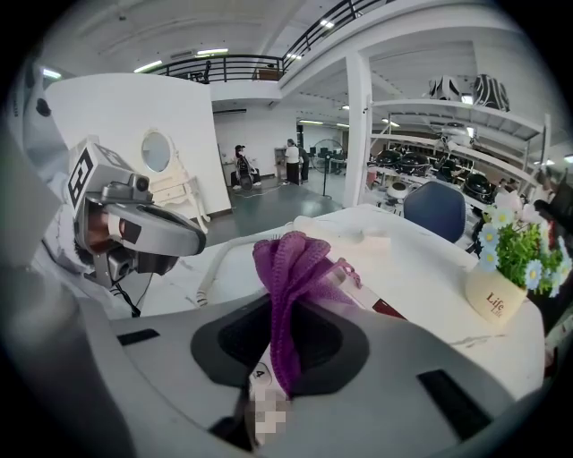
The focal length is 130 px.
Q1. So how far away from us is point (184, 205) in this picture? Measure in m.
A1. 1.777

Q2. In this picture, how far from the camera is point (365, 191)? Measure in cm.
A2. 187.4

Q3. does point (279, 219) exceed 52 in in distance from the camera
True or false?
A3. True.

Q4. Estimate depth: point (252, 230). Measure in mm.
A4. 1850

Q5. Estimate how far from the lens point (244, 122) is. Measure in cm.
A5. 363.4

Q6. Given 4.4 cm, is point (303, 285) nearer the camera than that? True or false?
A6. False.

